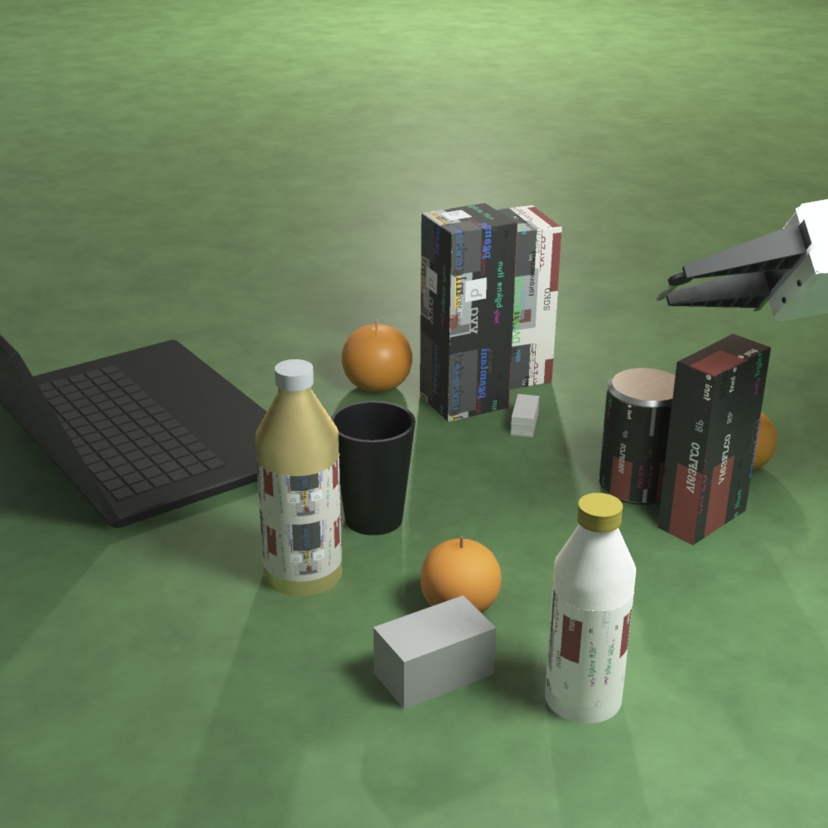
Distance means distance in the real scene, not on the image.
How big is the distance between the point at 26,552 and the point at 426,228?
49.6 cm

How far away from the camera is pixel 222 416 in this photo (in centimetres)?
130.0

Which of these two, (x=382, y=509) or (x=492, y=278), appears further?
(x=492, y=278)

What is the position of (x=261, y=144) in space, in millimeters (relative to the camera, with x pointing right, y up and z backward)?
(-267, 471, -2197)

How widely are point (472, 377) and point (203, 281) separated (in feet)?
1.646

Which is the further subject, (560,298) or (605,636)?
(560,298)

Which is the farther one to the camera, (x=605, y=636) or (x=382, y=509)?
(x=382, y=509)

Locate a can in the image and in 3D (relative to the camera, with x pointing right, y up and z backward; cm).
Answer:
[636, 435], at (20.1, -1.9, -113.9)

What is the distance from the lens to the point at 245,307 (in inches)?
61.98

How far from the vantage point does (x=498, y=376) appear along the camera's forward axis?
51.88 inches

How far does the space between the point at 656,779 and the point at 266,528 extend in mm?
368

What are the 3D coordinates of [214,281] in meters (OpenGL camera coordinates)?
(-0.262, 0.173, -1.647)

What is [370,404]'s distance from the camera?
1.134 metres

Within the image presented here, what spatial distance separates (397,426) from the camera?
44.65 inches

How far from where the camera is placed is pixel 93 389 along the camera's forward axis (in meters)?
1.348

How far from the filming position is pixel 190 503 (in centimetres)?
117.1

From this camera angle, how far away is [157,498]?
3.802ft

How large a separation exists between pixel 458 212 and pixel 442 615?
0.476 meters
